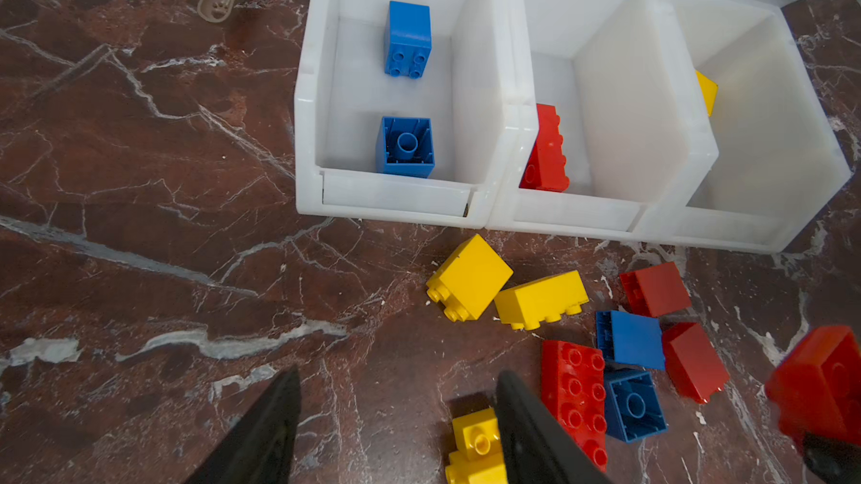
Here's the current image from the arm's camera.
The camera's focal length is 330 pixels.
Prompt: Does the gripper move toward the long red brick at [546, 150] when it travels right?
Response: Yes

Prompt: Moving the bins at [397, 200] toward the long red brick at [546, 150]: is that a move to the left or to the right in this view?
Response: Right

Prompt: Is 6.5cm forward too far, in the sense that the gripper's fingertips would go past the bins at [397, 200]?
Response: No

